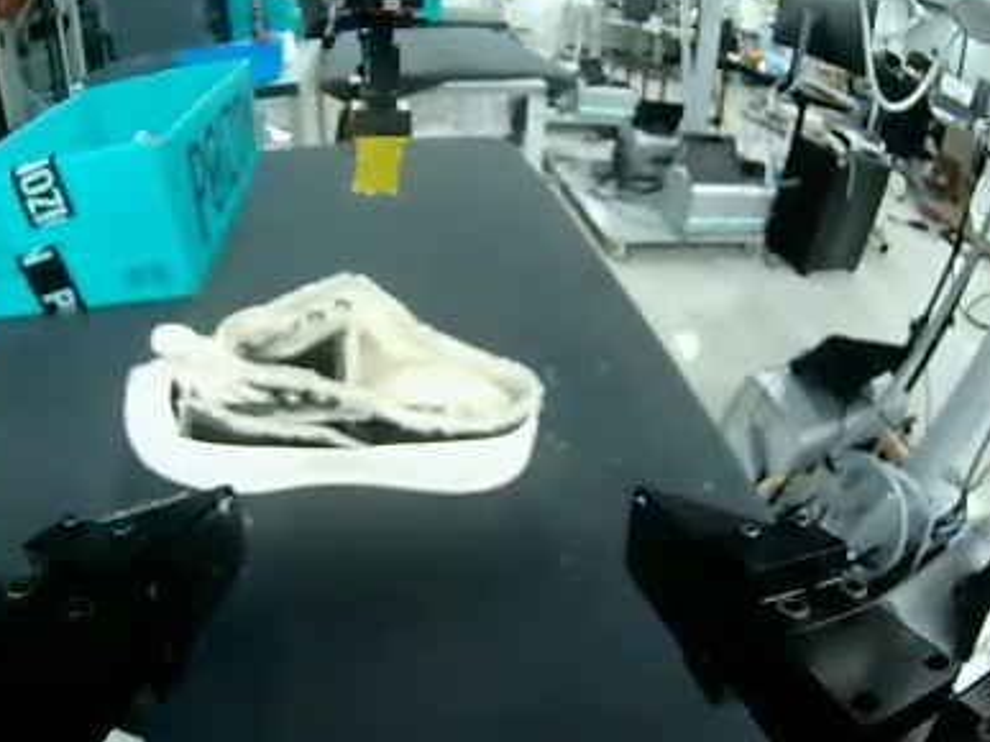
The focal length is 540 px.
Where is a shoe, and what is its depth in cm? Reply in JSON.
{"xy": [454, 433], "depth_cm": 29.1}
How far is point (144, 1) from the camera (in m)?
1.336
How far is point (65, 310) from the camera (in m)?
0.459
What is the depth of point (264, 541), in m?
0.280
